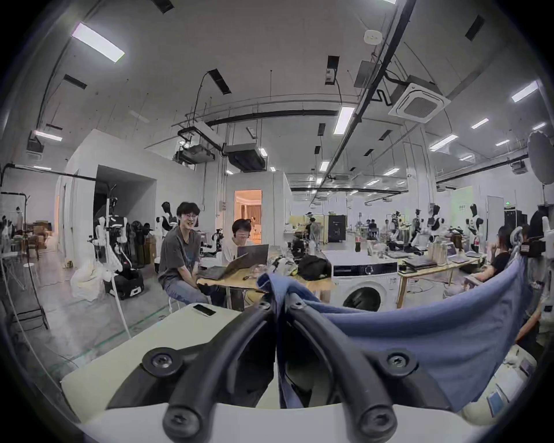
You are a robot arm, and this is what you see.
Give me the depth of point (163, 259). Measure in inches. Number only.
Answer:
49.4
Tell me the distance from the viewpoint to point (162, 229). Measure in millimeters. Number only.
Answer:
2939
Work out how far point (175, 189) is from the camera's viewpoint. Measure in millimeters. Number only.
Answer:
4587
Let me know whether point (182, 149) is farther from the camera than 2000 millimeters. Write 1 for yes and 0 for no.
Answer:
1
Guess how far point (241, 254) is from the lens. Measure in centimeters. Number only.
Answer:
136.4
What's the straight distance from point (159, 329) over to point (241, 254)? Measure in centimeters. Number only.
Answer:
87.8
